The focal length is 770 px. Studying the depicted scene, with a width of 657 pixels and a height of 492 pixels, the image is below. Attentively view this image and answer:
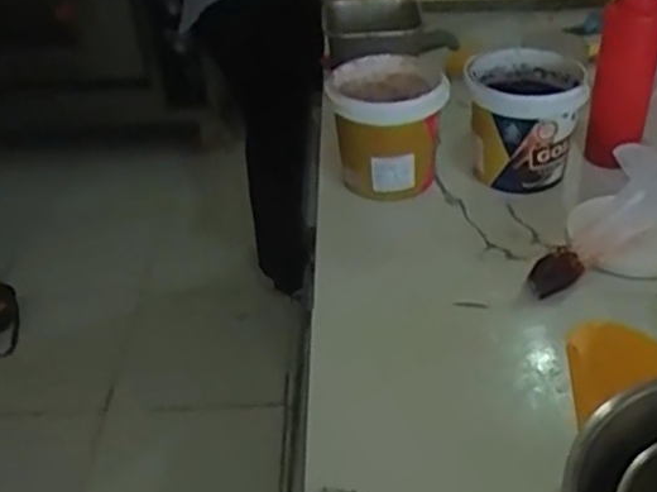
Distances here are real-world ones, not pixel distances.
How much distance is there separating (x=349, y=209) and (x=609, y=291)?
314mm

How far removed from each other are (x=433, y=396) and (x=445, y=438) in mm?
39

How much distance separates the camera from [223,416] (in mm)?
1673

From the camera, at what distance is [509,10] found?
1247mm

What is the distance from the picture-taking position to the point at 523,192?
0.85 metres

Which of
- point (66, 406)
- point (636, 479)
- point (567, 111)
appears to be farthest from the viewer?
point (66, 406)

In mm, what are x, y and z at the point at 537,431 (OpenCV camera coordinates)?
(184, 164, 670)

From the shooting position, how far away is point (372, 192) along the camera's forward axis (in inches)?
34.00

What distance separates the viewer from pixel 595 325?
2.211 feet

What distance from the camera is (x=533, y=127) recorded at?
2.578 feet

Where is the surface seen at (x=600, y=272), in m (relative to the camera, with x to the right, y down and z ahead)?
(0.263, 0.026, 0.732)

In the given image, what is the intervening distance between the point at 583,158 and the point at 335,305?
0.34 metres

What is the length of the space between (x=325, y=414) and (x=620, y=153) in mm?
365

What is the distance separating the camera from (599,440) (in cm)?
48.1

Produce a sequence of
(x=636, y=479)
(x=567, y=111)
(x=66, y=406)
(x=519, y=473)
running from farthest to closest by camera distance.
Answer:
1. (x=66, y=406)
2. (x=567, y=111)
3. (x=519, y=473)
4. (x=636, y=479)

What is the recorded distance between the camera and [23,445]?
1.71 m

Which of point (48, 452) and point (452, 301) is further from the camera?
point (48, 452)

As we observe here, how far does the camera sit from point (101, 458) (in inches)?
68.00

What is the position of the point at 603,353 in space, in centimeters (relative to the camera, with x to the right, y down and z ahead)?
(23.8, 9.3, 65.7)

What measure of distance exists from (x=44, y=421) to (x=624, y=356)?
1.38 metres

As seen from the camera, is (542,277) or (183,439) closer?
(542,277)

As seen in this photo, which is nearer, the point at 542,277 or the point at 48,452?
the point at 542,277

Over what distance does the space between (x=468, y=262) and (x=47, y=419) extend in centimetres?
123.4
